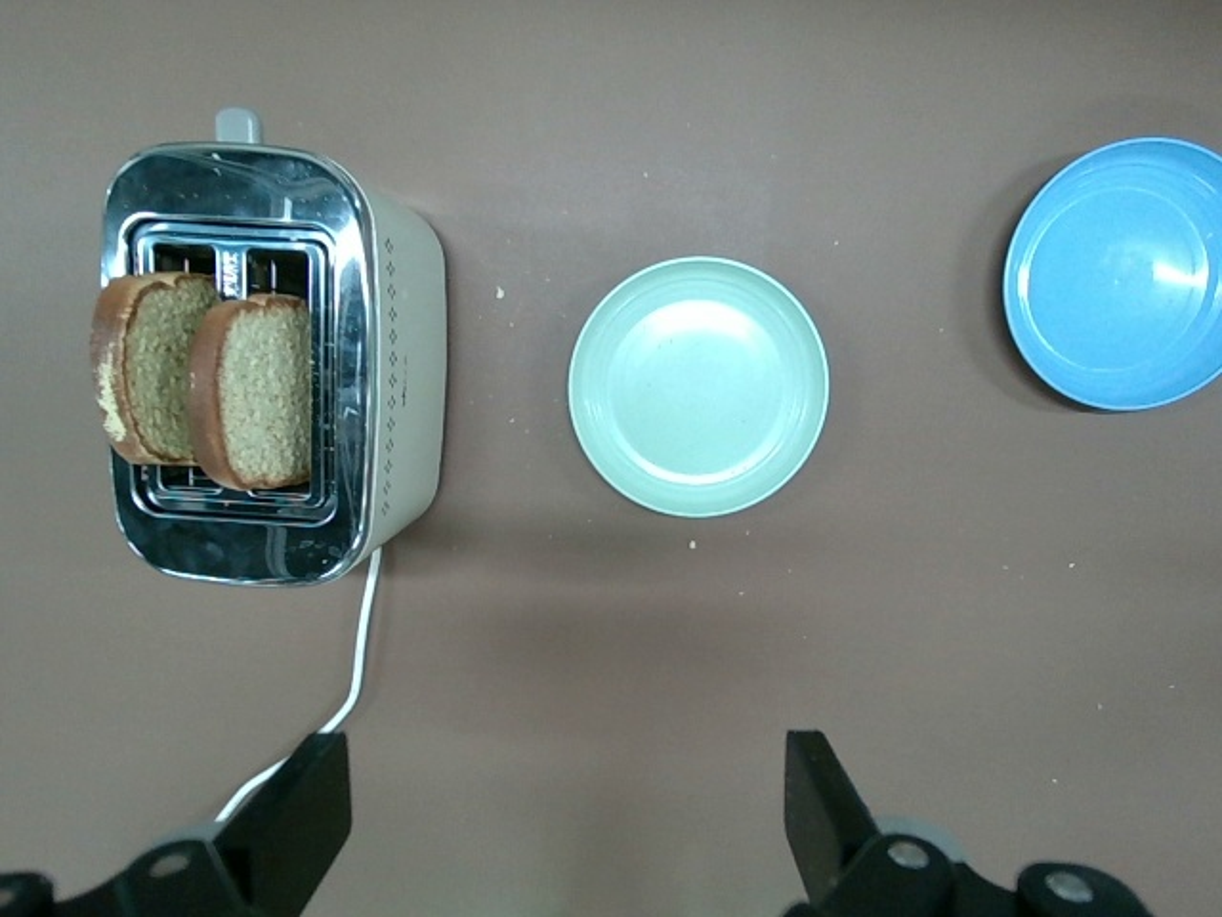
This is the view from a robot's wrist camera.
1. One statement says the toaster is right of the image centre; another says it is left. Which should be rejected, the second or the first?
the first
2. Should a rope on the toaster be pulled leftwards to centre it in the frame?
no
